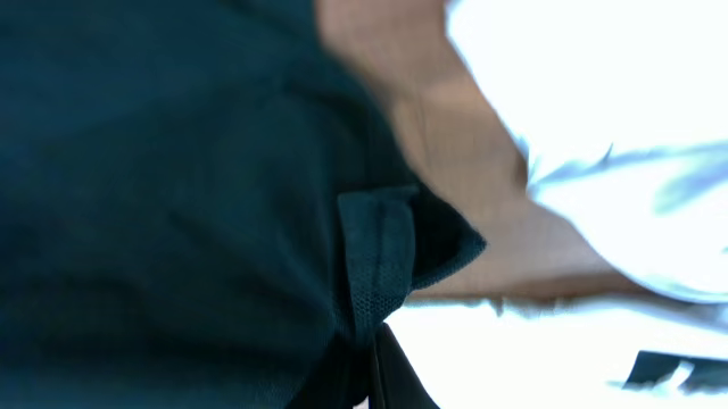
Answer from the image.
What's the distance to pixel (39,178) from the camera position, in inches? No need to be exact.
About 11in.
Camera distance of pixel (254,216), in inches? No need to be exact.
About 11in.
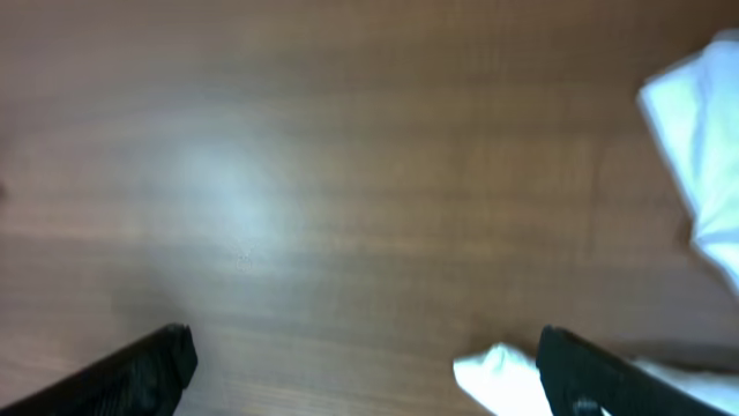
What's the distance to pixel (522,57) from the camera position, in inches? No need to be exact.
About 13in.
Camera distance of pixel (357,140), in inches? No need to be exact.
About 14in.
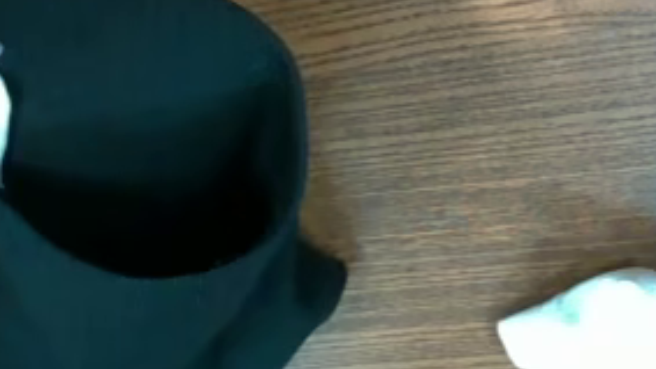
What's the distance to pixel (654,8) from the camera position, in inches? No need to be exact.
About 8in.
Camera distance of pixel (105,126), in inches? No need to be exact.
About 9in.
